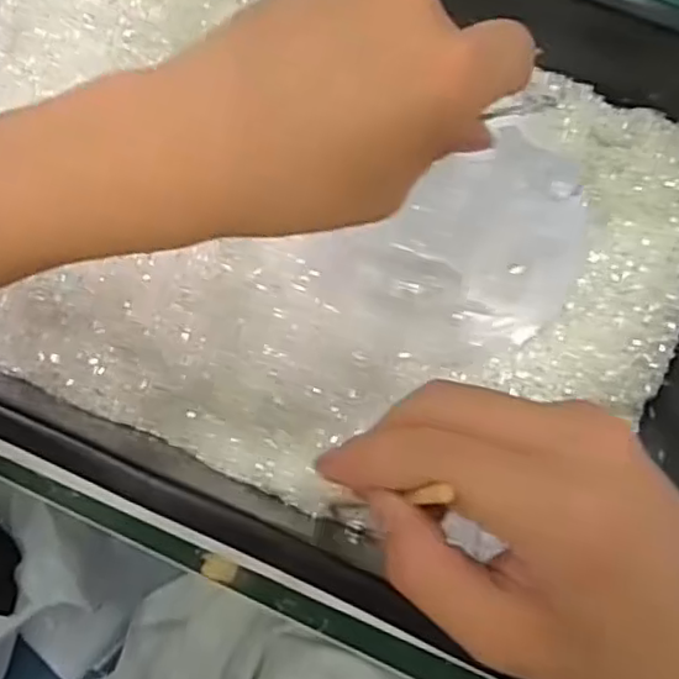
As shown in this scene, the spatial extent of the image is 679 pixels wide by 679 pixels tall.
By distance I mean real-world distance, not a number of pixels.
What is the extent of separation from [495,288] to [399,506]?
0.477ft

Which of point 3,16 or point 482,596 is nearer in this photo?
point 482,596

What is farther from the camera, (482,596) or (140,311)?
(140,311)

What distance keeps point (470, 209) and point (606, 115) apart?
0.298ft

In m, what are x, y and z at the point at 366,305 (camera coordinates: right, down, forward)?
(0.011, -0.019, 0.352)

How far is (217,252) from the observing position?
1.137 ft

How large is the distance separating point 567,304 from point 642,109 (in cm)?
10.2

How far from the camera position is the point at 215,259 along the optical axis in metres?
0.35

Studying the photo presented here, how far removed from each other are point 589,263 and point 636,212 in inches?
1.30

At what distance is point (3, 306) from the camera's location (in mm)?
337

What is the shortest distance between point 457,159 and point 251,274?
110mm

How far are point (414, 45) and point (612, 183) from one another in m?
0.21

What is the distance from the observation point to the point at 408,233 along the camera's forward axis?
347mm

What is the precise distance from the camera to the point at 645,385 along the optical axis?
13.87 inches

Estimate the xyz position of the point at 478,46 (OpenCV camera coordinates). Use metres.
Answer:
(0.039, -0.085, 0.205)

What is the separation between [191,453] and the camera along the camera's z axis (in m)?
0.35

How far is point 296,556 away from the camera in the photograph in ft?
0.99

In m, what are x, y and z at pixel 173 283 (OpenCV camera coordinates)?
(-0.079, -0.028, 0.339)

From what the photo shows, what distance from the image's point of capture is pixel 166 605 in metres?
0.50

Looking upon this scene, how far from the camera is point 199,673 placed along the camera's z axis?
1.495 feet
